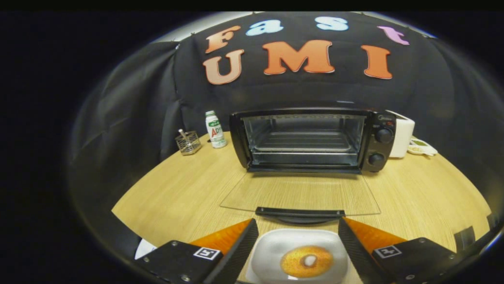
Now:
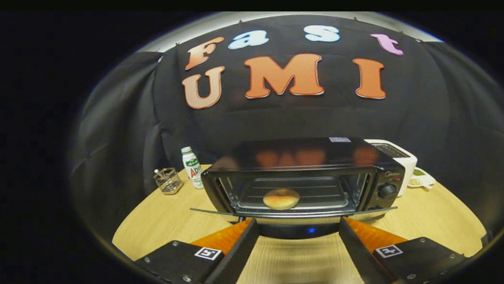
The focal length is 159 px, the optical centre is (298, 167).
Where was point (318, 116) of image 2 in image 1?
[330, 91]
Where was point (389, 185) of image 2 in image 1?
[383, 128]
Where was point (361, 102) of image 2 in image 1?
[370, 81]
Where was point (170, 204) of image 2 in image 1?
[187, 163]
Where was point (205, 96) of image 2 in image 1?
[226, 73]
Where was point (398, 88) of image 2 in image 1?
[404, 72]
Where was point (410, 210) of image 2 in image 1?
[409, 168]
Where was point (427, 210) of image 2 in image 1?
[427, 172]
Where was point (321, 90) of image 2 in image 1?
[332, 69]
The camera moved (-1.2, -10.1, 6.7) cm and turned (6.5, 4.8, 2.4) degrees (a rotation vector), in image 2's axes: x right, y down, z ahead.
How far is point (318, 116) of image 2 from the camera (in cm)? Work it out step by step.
Match in image 1: (330, 91)
Lens distortion: too large to triangulate
Depth by eye ≈ 79.0 cm
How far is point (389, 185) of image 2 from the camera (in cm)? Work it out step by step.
Match in image 1: (383, 128)
Lens distortion: too large to triangulate
Depth by eye ≈ 24.3 cm
